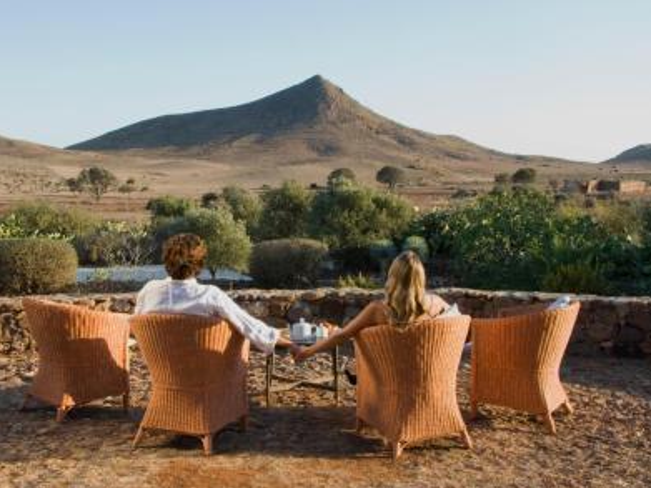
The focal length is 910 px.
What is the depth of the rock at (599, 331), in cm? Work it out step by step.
Edges: (585, 330), (614, 330)
True size ≈ 26.1 cm
Size in pixels = 614 − 585 = 29 px
Distance from the camera = focal length × true size ÷ size in pixels = 910 × 26.1 ÷ 29 = 819.0 cm
